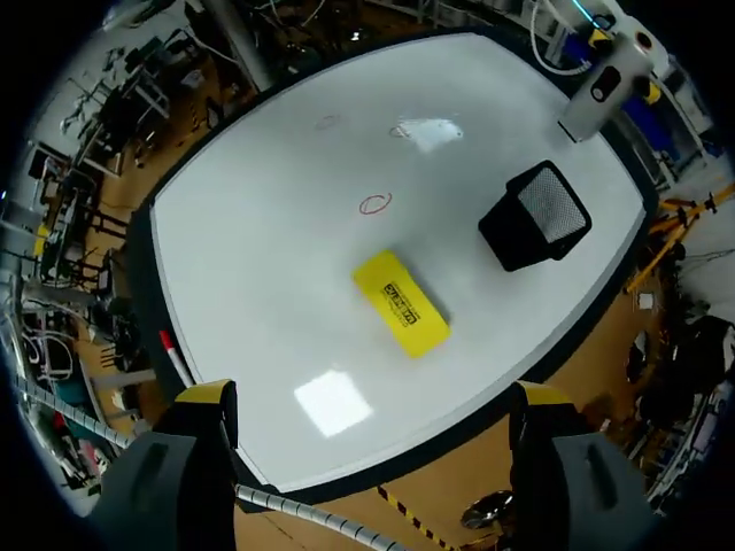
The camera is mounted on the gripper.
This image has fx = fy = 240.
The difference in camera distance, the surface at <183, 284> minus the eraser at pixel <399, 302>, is 2 inches.
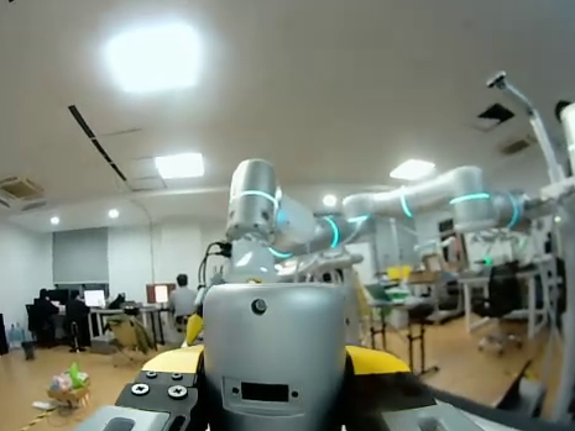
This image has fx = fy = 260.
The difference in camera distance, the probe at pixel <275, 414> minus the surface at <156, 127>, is -88 inches.
